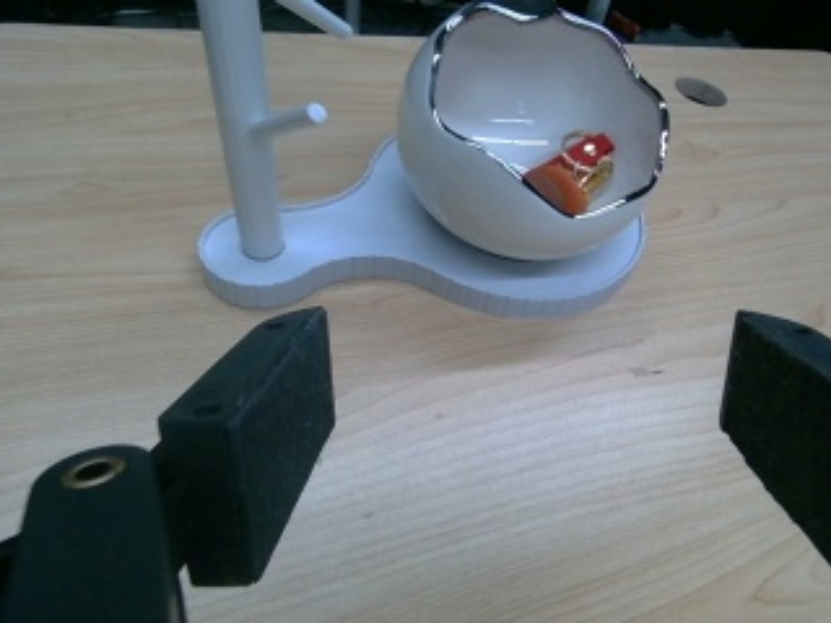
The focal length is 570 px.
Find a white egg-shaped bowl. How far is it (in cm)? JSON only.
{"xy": [518, 79], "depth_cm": 31.2}
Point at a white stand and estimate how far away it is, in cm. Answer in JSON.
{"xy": [273, 253], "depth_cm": 27.3}
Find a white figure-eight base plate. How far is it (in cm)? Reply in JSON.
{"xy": [362, 234], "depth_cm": 29.4}
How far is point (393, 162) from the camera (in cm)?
33.8
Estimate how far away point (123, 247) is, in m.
0.277
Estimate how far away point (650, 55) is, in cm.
53.9
